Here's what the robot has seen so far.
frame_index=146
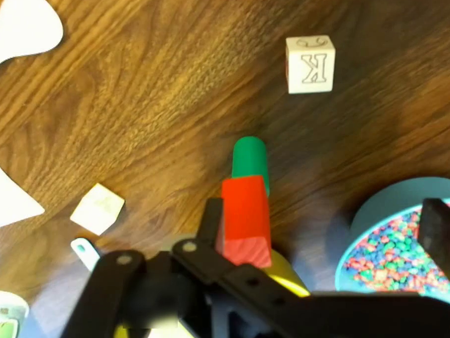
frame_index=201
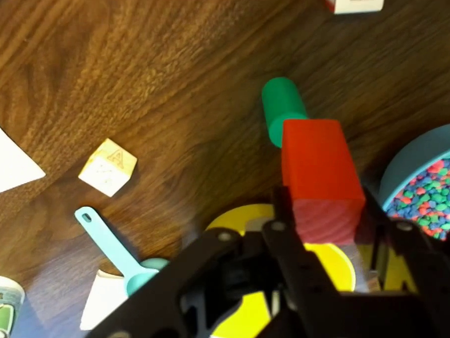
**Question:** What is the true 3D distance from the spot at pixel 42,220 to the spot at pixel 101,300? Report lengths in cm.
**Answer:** 12.7

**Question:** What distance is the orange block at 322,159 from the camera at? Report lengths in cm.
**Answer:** 15.8

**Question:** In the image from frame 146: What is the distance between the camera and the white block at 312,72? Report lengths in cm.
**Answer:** 24.0

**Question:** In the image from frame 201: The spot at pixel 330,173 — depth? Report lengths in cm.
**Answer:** 15.1

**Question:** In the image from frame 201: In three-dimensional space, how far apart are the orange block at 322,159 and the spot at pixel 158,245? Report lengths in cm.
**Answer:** 27.8

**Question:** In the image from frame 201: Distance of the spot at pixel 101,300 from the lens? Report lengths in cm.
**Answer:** 43.8

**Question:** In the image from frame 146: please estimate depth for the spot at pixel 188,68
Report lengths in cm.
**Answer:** 27.7

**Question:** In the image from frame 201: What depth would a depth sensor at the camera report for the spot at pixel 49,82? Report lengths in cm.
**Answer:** 28.6

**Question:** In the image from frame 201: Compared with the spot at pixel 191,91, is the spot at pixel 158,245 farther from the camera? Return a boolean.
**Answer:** True

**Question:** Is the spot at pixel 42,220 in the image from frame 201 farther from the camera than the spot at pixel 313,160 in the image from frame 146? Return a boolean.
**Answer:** True

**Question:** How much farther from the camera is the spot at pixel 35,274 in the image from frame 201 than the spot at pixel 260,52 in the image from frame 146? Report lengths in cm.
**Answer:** 16.0

